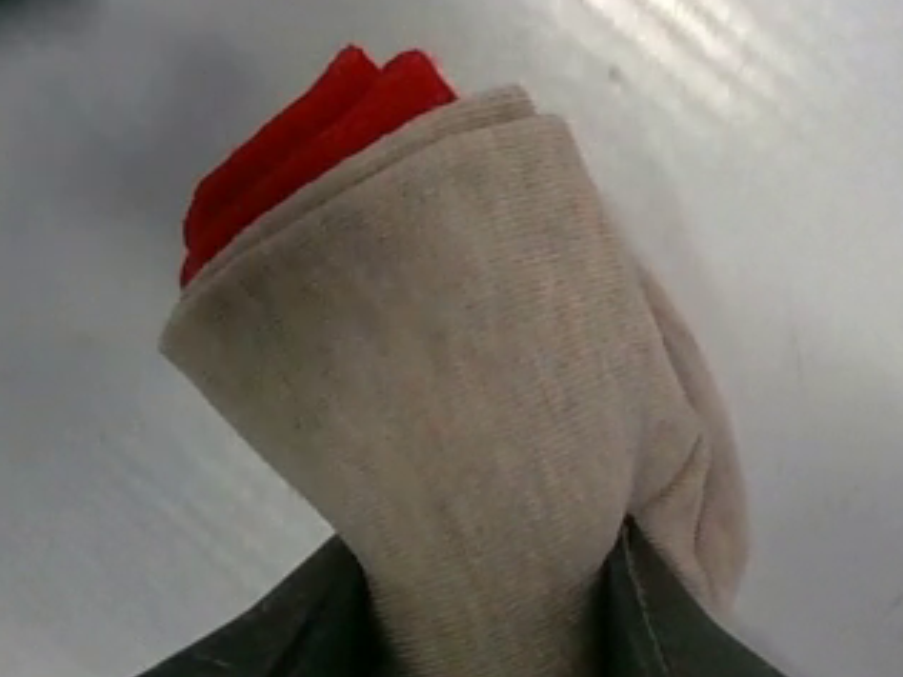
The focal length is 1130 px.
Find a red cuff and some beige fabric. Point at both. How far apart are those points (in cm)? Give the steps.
Red cuff: pixel (355, 104), depth ≈ 11.8 cm
Beige fabric: pixel (438, 338), depth ≈ 11.5 cm
Difference across the image ≈ 2.7 cm
Depth difference = 11.8 − 11.5 = 0.3 cm
Distance = √(difference across the image² + depth difference²) = √(2.7² + 0.3²) = 2.7 cm
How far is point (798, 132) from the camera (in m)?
0.15
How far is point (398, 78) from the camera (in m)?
0.12
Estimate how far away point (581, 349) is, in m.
0.12
